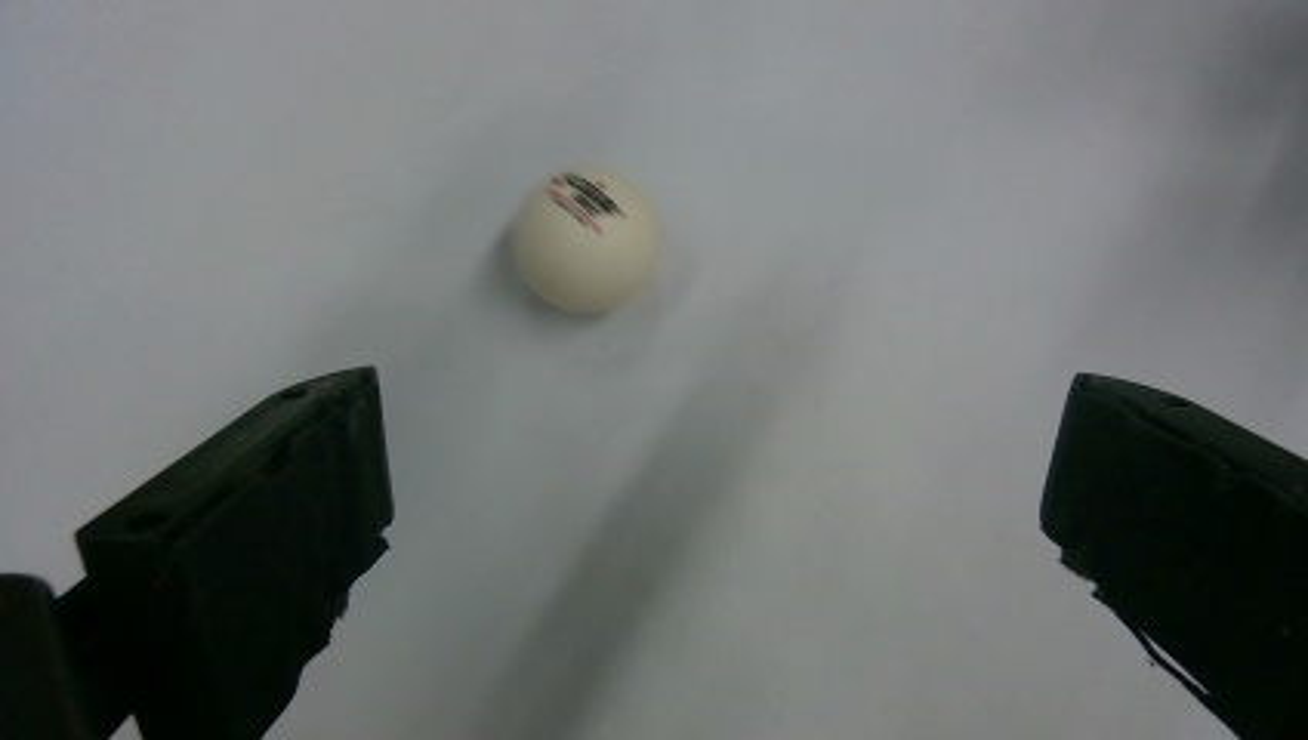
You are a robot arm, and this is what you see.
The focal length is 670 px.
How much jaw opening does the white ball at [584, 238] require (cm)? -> 3.8 cm.
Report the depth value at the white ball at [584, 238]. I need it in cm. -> 16.7 cm.
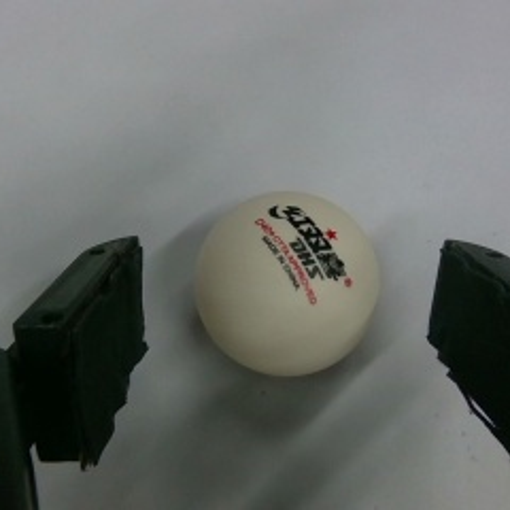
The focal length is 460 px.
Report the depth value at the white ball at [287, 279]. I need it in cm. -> 8.3 cm.
